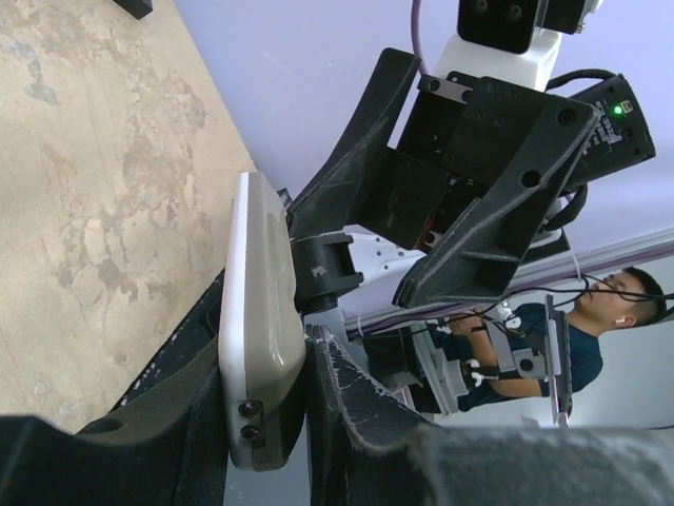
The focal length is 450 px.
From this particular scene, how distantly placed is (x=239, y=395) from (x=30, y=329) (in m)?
0.280

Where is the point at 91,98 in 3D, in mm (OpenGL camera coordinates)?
(-245, 154, -431)

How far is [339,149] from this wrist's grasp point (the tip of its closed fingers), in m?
0.118

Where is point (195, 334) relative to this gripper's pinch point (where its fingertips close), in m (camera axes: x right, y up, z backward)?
(-0.132, -0.061, -0.322)

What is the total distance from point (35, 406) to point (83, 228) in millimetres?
153

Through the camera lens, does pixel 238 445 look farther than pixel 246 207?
No

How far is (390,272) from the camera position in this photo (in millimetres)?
534

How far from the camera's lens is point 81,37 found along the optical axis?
0.445m

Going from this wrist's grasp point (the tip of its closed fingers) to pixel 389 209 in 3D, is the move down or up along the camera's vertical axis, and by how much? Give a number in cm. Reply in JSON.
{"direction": "up", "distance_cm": 5.1}

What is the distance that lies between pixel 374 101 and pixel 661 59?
60.4 cm

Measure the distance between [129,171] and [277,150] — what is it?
367 millimetres

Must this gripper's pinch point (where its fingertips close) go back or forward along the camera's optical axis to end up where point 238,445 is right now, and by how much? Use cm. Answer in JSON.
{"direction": "back", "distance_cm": 3.8}

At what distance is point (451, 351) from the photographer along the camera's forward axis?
156.3cm

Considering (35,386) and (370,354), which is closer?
(35,386)

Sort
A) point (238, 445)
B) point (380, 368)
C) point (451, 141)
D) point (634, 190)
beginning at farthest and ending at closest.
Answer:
point (380, 368)
point (634, 190)
point (451, 141)
point (238, 445)

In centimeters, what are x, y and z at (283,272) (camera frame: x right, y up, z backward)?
(-1.7, -0.6, -13.7)

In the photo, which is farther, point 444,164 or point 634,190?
point 634,190

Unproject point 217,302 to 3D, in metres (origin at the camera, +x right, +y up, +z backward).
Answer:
(-0.137, -0.056, -0.507)

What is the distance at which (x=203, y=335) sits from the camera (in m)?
0.481

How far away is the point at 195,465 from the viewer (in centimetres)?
7.3

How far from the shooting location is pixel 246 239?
144mm

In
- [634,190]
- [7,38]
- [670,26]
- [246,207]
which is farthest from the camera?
[634,190]

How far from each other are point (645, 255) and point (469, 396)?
88.5 centimetres

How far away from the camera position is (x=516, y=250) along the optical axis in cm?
22.9

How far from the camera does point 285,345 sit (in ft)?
0.357

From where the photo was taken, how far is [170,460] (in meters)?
0.062

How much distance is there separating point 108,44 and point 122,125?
102mm
